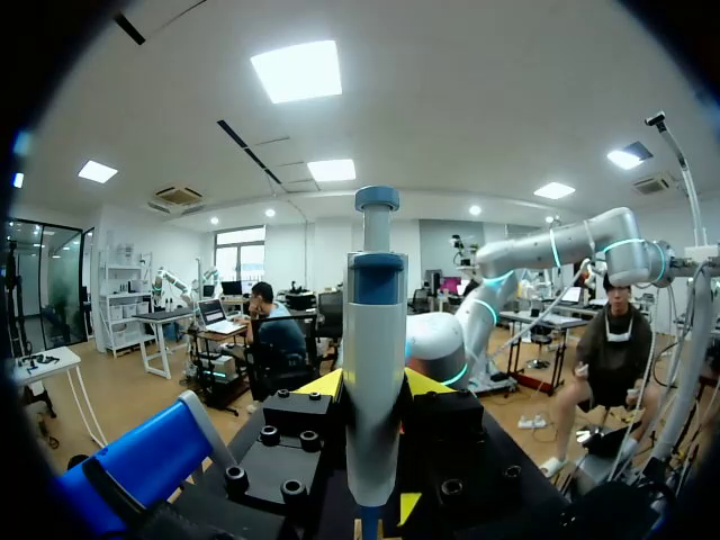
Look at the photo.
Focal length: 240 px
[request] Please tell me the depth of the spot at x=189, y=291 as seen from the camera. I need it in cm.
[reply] About 207.2 centimetres from the camera.
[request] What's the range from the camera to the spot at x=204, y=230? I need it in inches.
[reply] It's roughly 194.8 inches from the lens.
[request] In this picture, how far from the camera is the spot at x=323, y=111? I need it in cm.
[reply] I'd say 171.5 centimetres.
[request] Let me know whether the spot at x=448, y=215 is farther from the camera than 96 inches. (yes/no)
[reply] yes
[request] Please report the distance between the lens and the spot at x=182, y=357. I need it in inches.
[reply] The camera is 104.7 inches from the spot at x=182, y=357.
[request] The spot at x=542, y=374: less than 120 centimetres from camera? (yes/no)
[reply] no
